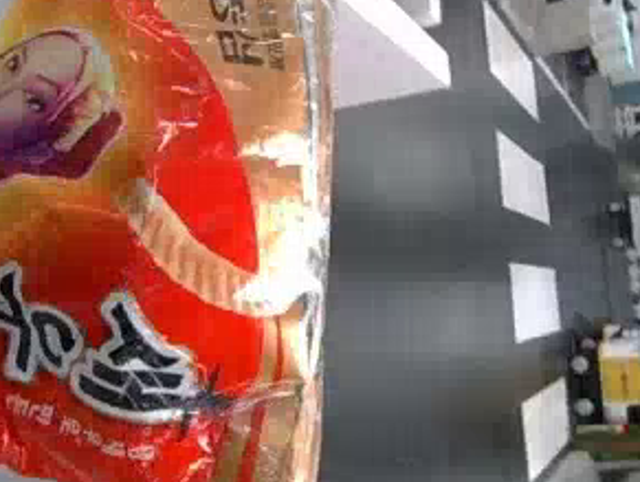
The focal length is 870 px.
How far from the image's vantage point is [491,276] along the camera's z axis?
5015 millimetres

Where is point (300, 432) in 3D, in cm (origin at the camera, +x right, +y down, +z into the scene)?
(-0.4, 4.0, 18.2)

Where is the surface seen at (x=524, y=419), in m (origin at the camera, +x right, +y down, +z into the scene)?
(1.246, 1.094, 5.395)

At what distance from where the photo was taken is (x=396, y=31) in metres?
1.969

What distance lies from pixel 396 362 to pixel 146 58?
11.881ft

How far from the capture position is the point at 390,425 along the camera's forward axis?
11.874 ft

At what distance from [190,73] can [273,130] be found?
0.020 m

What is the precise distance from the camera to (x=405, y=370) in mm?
3801

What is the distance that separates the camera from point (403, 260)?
12.666 ft

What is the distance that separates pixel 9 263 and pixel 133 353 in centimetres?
2.9

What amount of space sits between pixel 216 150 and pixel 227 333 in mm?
36

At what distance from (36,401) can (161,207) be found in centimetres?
4.6

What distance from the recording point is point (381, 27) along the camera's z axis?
1.885 metres

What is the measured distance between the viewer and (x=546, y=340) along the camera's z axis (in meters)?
6.059

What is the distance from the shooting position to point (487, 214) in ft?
16.598

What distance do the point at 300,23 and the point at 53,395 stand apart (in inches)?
3.65

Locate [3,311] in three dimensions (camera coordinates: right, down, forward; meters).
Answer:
(-0.061, 0.014, 0.165)

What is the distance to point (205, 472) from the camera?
177 mm
